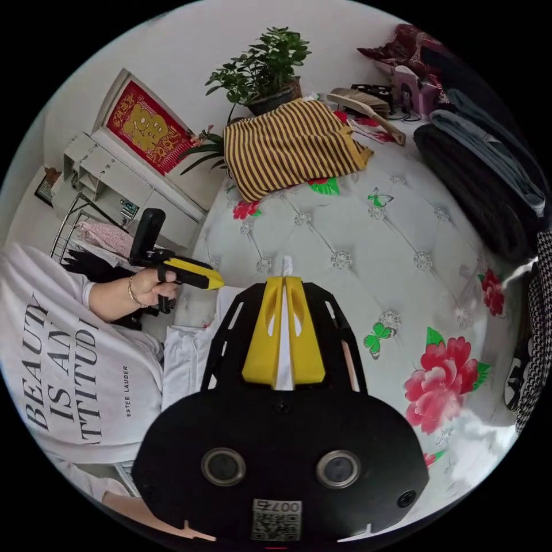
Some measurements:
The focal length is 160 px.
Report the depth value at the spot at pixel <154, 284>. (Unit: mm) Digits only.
214
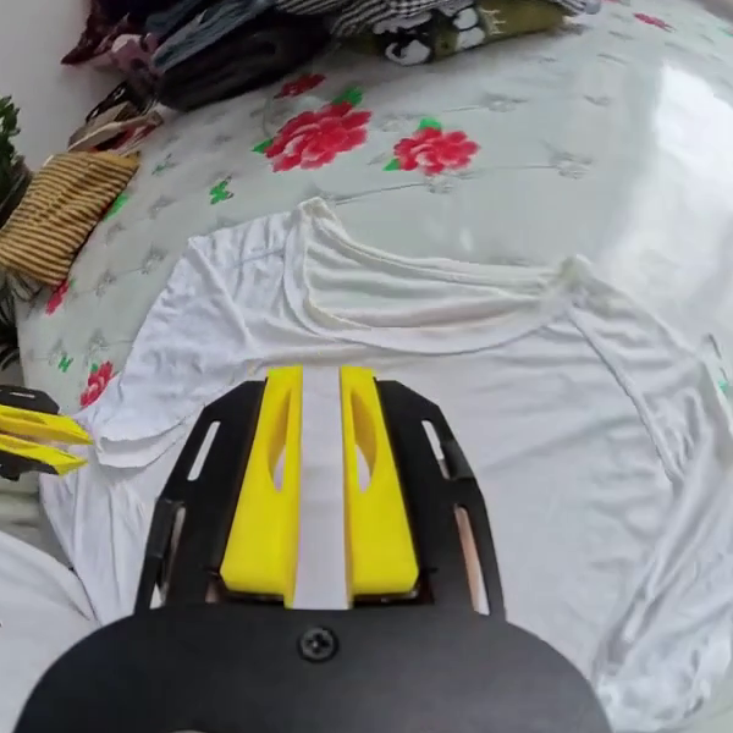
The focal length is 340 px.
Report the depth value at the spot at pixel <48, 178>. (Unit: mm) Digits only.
431
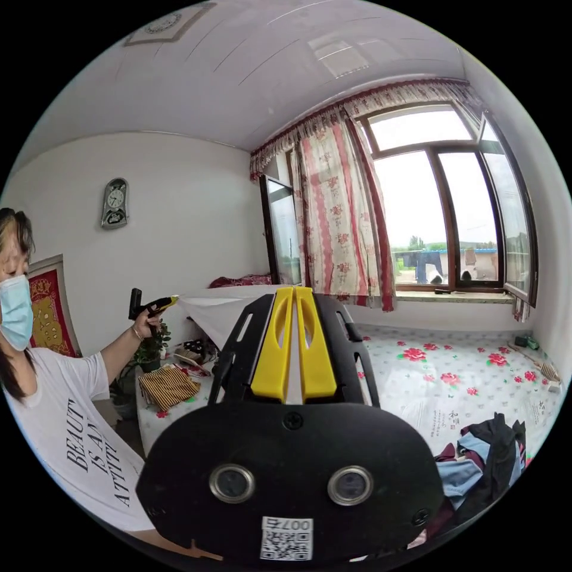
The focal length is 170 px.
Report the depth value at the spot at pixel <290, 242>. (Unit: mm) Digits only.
1881
